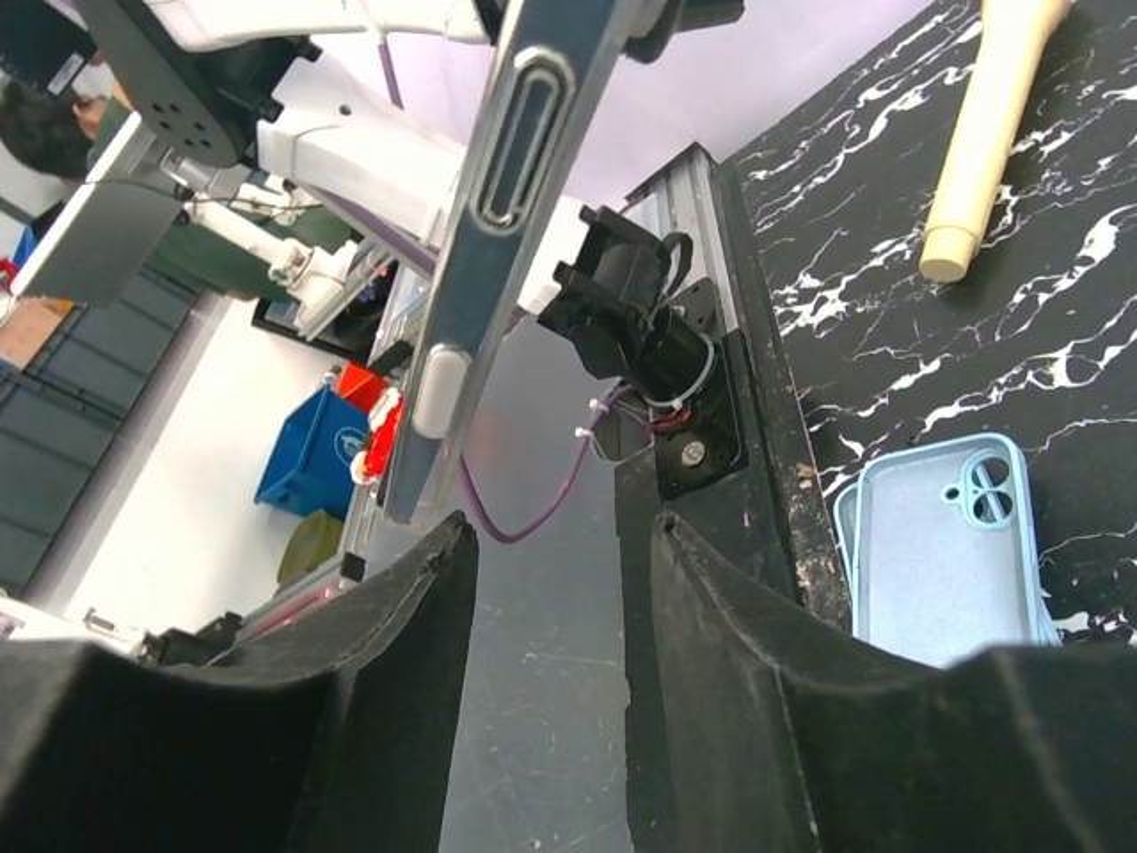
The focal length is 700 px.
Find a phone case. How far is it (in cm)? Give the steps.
Position in the image: (946, 555)
Opposite edges: (852, 570), (1033, 537)
Apparent span = √((1033 - 852)² + (570 - 537)²) = 184 px
Actual span ≈ 7.8 cm
Distance = focal length × actual span / apparent span = 700 × 7.8 / 184 = 29.7 cm
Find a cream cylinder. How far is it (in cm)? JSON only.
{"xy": [965, 173], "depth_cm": 40.0}
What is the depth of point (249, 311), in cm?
269.7
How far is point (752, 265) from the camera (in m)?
0.56
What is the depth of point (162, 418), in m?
2.30
